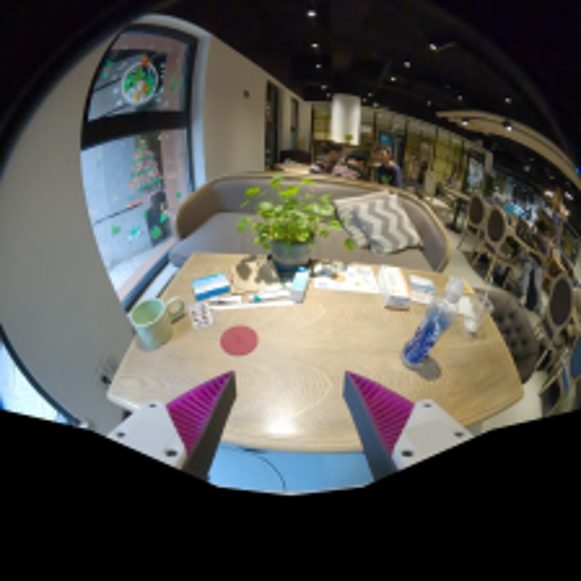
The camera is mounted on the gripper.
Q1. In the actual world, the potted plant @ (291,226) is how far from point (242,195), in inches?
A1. 45.5 in

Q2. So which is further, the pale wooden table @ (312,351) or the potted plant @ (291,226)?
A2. the potted plant

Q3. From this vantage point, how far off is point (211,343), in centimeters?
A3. 50.9 cm

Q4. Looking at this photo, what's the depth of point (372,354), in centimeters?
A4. 50.7 cm

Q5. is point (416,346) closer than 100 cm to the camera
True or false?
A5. true

